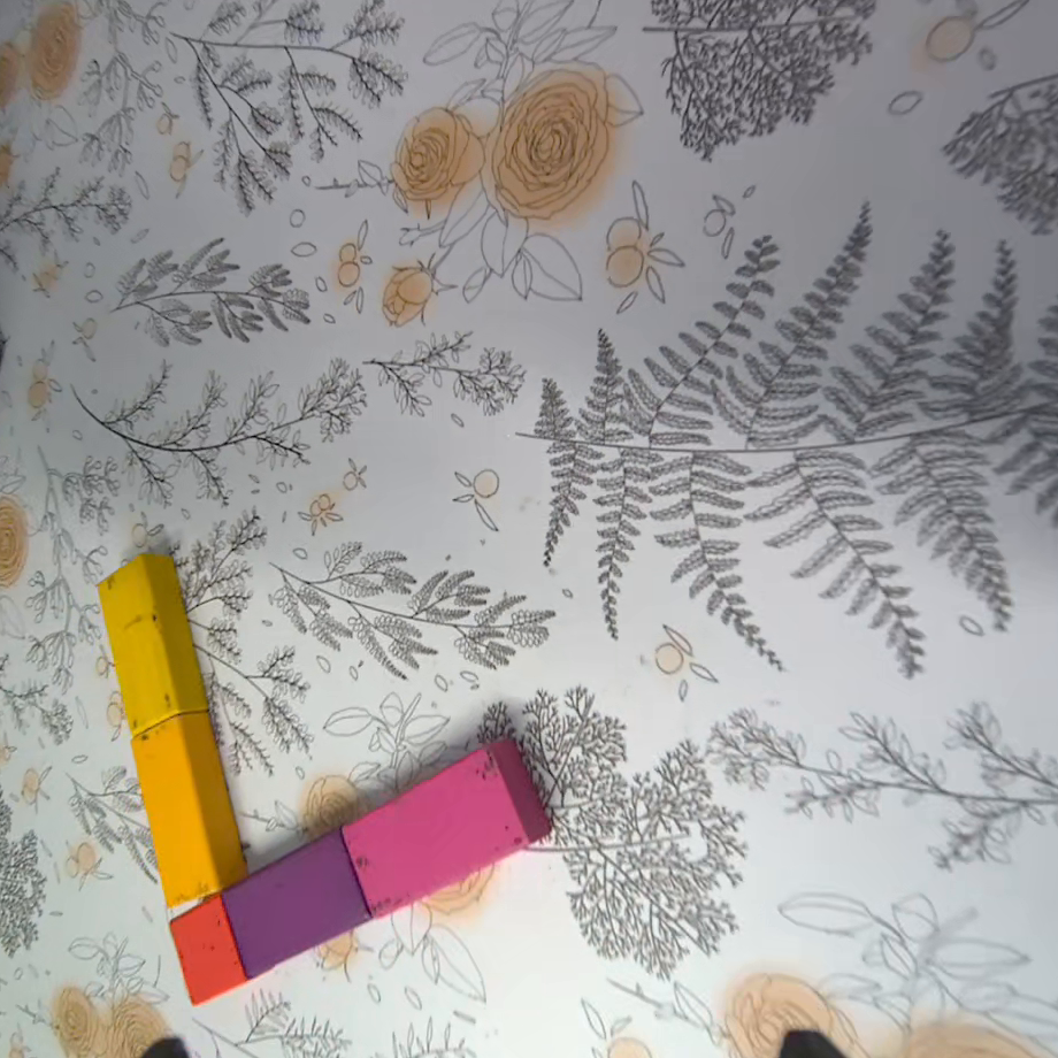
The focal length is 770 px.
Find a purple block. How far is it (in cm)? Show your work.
Position in the image: (296, 903)
Edges: (273, 863), (313, 946)
Size in pixels = √((313 - 273)² + (946 - 863)²) = 92 px
Real size ≈ 2.8 cm
Depth = focal length · real size / size in pixels = 770 · 2.8 / 92 = 23.4 cm
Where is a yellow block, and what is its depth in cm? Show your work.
Position in the image: (181, 764)
Edges: (147, 817), (228, 799)
Size in pixels = √((228 - 147)² + (817 - 799)²) = 83 px
Real size ≈ 3.1 cm
Depth = focal length · real size / size in pixels = 770 · 3.1 / 83 = 28.8 cm
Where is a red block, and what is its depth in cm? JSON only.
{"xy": [204, 936], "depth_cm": 27.0}
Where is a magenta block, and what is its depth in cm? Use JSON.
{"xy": [472, 817], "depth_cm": 21.6}
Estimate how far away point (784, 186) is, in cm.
18.8
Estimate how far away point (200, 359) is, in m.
0.290
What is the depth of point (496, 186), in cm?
22.8
